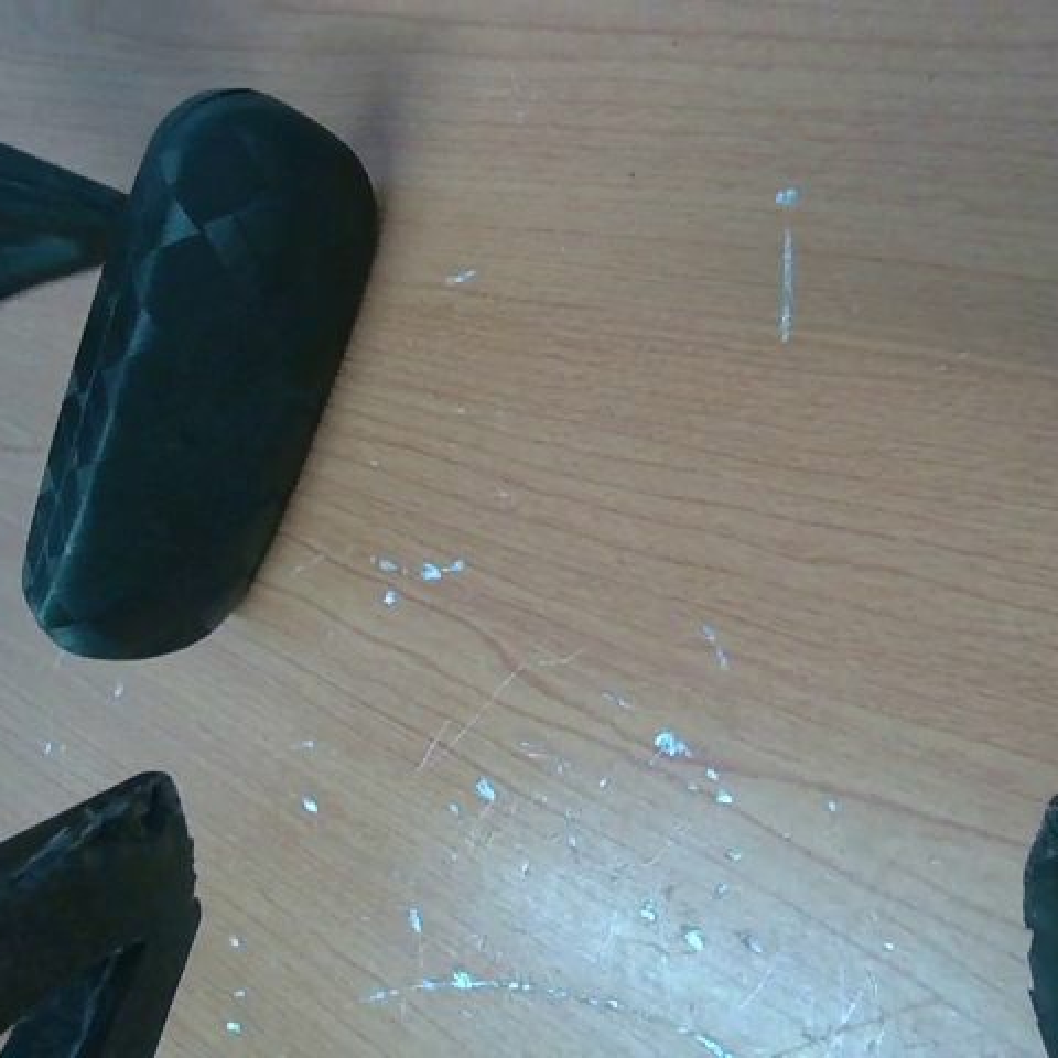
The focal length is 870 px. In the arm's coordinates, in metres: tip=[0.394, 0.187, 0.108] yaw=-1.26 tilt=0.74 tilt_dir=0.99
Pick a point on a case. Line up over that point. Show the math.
Case: at (203, 375)
Going straight down, the gripper lands at: (846, 709)
Gap right in the picture ≈ -0.150 m
Gap up in the picture ≈ 0.081 m
Picture right, in the arm's axes = (cos(yaw), sin(yaw)) = (cos(-1.26), sin(-1.26)) = (0.306, -0.952)
Picture up, in the arm's axes = (-sin(yaw), cos(yaw)) = (0.952, 0.306)
Move = gap right × picture right + gap up × picture up = -0.150 × (0.306, -0.952) + 0.081 × (0.952, 0.306) = (0.031, 0.168) m
Target = tip + move = (0.394, 0.187) + (0.031, 0.168) = (0.425, 0.355) m
Length of the move = √(0.031² + 0.168²) = 0.171 m
Already lined up (within 0.02 m)? 0.171 ≥ 0.02, so no
